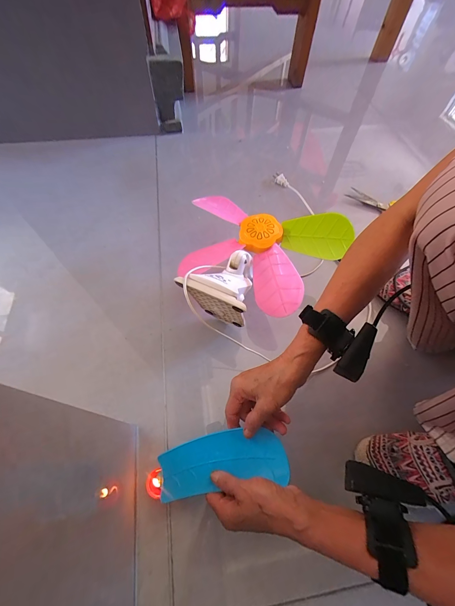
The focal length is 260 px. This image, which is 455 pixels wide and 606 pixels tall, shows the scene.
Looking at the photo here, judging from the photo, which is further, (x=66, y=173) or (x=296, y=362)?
(x=66, y=173)

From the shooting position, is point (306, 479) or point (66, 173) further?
point (66, 173)

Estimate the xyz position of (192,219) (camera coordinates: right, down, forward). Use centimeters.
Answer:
(-8.3, -19.9, 61.8)

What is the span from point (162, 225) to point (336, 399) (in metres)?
0.506

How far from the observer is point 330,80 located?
113.1 centimetres

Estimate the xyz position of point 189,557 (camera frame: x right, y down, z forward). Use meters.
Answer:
(-0.047, 0.313, 0.319)

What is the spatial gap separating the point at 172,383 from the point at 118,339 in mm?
125

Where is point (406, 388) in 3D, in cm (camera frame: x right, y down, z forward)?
(29.6, 14.2, 43.1)

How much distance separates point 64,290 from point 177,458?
0.384 metres

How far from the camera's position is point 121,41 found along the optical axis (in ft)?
1.656

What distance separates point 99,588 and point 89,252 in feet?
1.732

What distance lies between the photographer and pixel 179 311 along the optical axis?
1.613 feet

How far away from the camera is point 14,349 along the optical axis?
44.0cm

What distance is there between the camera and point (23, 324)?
0.469 meters

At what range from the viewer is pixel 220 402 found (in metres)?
0.409

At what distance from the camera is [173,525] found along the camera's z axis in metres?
0.333

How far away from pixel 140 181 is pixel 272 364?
0.602 meters

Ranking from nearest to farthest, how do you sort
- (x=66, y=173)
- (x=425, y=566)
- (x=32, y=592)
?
1. (x=425, y=566)
2. (x=32, y=592)
3. (x=66, y=173)

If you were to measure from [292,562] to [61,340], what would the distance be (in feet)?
1.537

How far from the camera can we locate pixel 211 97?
3.816ft

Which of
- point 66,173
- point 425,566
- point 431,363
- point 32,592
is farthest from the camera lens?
point 66,173

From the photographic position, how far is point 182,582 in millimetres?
308
